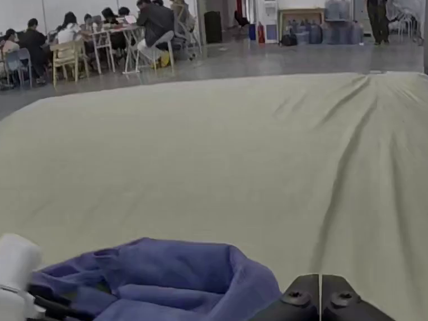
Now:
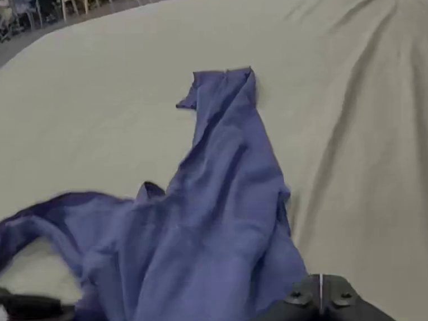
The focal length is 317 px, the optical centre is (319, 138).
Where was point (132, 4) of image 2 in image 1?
[122, 79]
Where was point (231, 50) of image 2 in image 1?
[225, 137]
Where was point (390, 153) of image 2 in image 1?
[374, 234]
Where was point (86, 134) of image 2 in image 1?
[92, 204]
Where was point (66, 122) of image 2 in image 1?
[70, 190]
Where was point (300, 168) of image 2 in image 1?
[298, 247]
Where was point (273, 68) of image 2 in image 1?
[266, 158]
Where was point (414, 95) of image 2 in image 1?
[394, 183]
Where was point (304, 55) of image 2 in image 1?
[294, 147]
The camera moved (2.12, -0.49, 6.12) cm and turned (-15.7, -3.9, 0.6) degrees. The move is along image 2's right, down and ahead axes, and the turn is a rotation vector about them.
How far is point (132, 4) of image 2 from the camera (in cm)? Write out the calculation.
In image 1: (122, 79)
Lens distortion: too large to triangulate
Depth by eye ≈ 389.5 cm
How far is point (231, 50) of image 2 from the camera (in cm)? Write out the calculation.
In image 1: (225, 137)
Lens distortion: too large to triangulate
Depth by eye ≈ 63.4 cm
